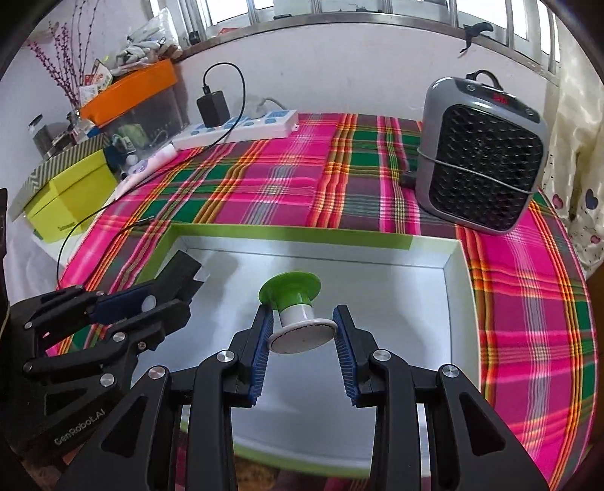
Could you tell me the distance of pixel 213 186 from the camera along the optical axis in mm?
279

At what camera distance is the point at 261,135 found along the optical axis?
34.1 cm

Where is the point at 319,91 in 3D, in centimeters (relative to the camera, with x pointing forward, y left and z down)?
(41.1, -4.1, -34.9)

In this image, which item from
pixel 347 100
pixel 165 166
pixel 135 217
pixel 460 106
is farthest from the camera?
pixel 347 100

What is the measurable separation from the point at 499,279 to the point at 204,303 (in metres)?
0.252

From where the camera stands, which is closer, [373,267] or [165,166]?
[373,267]

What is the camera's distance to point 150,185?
32.6 centimetres

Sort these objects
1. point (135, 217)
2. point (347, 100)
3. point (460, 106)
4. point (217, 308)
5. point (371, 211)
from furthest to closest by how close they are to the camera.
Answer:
point (347, 100), point (135, 217), point (371, 211), point (217, 308), point (460, 106)

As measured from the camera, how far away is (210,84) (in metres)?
0.434

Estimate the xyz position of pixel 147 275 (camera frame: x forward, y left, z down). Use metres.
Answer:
(0.163, 0.128, 0.018)

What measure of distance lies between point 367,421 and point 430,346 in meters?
0.064

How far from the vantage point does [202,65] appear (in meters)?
0.392

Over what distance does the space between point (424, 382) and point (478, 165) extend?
16.2cm

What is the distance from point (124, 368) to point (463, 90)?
25.4cm

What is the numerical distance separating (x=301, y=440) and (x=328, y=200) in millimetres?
208

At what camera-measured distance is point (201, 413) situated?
50mm

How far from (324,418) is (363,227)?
0.156 meters

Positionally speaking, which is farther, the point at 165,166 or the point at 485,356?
the point at 165,166

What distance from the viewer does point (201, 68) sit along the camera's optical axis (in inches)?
15.71

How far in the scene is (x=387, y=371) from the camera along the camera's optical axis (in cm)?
6.8

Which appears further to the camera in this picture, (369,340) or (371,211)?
(371,211)

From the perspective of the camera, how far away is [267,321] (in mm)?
105

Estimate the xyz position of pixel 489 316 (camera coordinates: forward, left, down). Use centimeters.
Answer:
(13.1, -14.6, 4.9)
